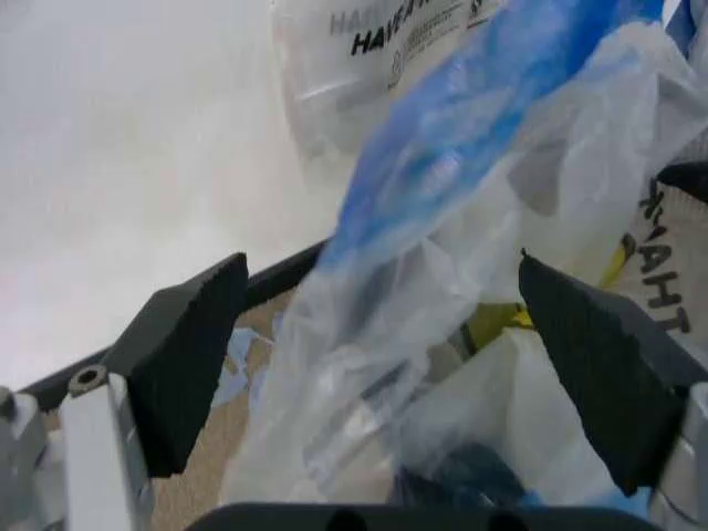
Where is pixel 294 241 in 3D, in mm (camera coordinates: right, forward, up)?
(-82, 510, 30)

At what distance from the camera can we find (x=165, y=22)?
0.28 metres

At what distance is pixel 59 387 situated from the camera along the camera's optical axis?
47.1cm

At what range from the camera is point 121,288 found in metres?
0.42

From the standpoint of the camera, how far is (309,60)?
0.33m

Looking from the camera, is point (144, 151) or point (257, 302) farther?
point (257, 302)

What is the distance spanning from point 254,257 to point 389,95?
24.2 cm

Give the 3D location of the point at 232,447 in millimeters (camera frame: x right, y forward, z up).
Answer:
(-156, 468, -173)

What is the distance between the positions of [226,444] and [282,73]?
1.151 ft

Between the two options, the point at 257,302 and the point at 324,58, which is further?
the point at 257,302

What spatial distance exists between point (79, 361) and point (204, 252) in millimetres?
200

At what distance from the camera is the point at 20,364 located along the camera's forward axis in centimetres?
42.3

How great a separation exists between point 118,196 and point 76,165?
41 millimetres

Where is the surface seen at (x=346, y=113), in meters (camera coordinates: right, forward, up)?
(-0.006, 0.371, 0.122)

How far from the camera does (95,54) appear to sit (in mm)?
278

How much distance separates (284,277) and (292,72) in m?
0.26

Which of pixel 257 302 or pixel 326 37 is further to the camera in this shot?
pixel 257 302

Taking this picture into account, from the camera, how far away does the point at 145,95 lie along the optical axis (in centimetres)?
31.1

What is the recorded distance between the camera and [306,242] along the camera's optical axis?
0.52 m

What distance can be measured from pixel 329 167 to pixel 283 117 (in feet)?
0.29

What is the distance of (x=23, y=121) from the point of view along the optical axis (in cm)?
28.3
